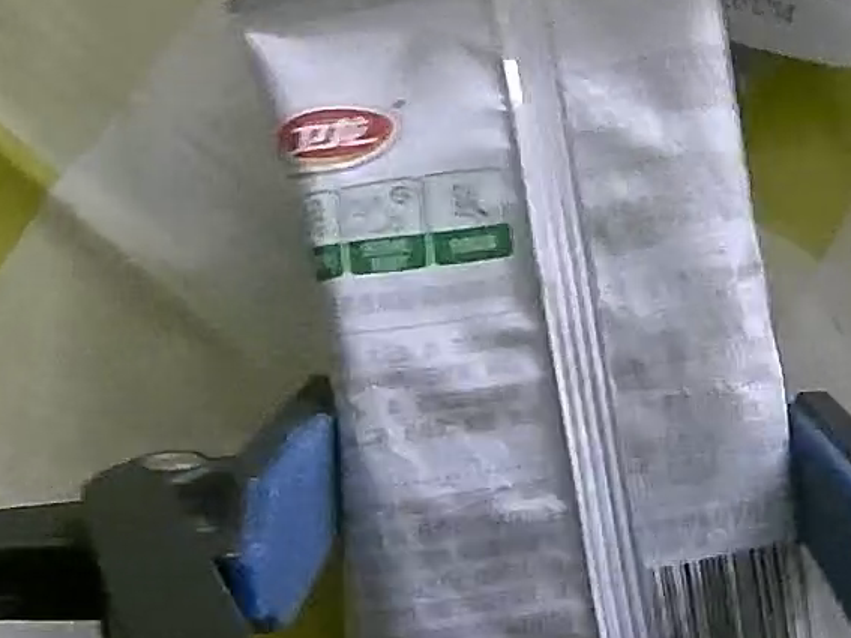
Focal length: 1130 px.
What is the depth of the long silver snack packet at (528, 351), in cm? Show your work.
Physical span: about 5.4 cm
Edge pixels: (331, 384), (769, 311)
Span in the image = sqrt((769 - 331)^2 + (384 - 311)^2) = 444 px
Depth = focal length * physical span / span in the image = 1130 * 5.4 / 444 = 13.7 cm
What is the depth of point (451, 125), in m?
0.139
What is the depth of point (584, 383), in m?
0.133
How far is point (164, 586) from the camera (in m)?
0.079
